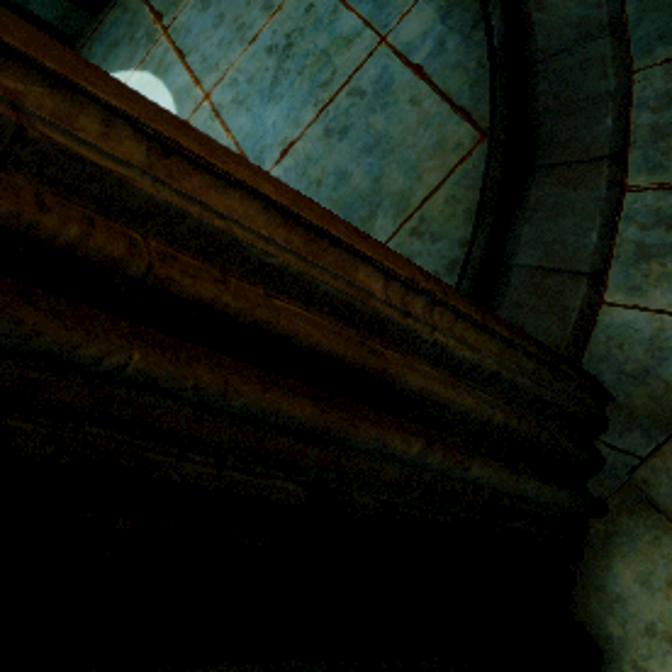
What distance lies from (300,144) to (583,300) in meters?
3.16

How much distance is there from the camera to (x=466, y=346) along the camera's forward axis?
121 inches

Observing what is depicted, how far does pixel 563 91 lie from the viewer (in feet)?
16.0

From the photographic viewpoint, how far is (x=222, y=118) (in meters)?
7.52

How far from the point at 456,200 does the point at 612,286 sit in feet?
4.61

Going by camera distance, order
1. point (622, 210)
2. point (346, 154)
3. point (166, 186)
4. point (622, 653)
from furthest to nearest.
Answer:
point (346, 154), point (622, 210), point (622, 653), point (166, 186)

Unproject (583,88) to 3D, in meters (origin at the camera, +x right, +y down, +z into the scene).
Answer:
(1.59, -1.60, 4.78)

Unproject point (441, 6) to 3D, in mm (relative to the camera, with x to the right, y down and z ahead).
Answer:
(852, -2649, 5962)

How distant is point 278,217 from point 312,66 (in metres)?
4.96

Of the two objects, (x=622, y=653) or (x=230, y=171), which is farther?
(x=622, y=653)

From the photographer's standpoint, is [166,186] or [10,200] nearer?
[10,200]

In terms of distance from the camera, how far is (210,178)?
214cm

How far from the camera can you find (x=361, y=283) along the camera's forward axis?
2.60 m

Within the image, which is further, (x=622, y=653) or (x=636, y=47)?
(x=636, y=47)

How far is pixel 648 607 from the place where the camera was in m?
3.70

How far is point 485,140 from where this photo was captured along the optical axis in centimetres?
528

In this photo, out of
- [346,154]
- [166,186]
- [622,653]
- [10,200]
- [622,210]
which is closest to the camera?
[10,200]

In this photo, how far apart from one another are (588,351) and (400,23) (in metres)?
3.43

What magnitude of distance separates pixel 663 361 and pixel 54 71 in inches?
130

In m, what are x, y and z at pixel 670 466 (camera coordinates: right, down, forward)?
(1.61, 0.61, 3.67)

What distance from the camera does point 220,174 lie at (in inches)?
84.3

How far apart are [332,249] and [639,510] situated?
232 cm

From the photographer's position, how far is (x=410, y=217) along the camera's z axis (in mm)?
5533
